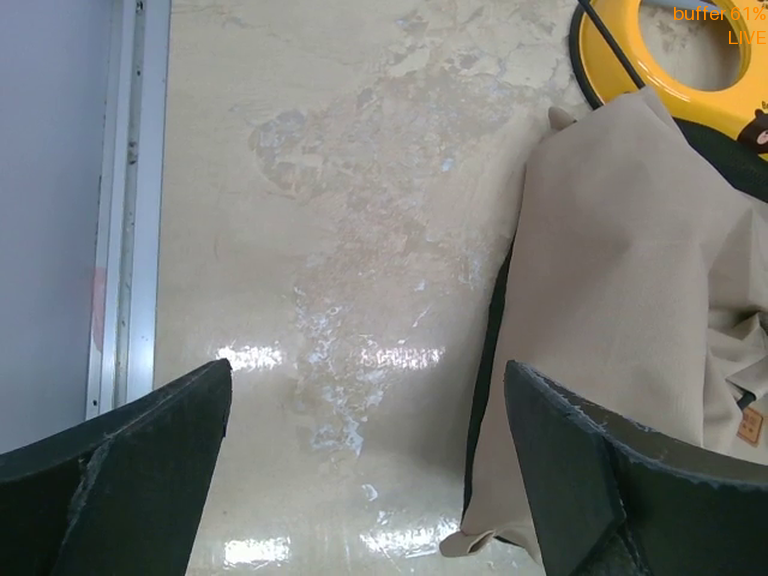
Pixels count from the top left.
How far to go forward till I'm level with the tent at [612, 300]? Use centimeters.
Approx. 11.1 cm.
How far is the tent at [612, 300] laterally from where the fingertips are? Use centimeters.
14.9 cm to the right.
